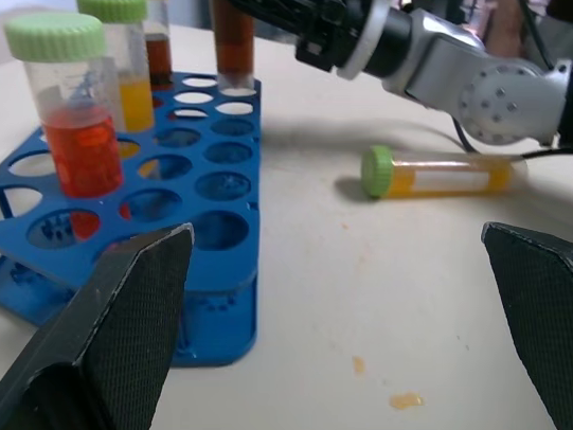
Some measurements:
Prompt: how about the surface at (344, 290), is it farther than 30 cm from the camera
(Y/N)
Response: N

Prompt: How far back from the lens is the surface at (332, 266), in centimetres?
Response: Maybe 23.8 cm.

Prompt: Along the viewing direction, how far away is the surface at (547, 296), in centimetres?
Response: The camera is 7.5 cm from the surface at (547, 296).

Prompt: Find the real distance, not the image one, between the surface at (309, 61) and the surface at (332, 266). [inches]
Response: The distance is about 5.9 in.

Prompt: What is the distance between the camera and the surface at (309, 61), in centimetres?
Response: The depth is 29.5 cm.

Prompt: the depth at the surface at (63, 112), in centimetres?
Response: Around 17.7 cm.

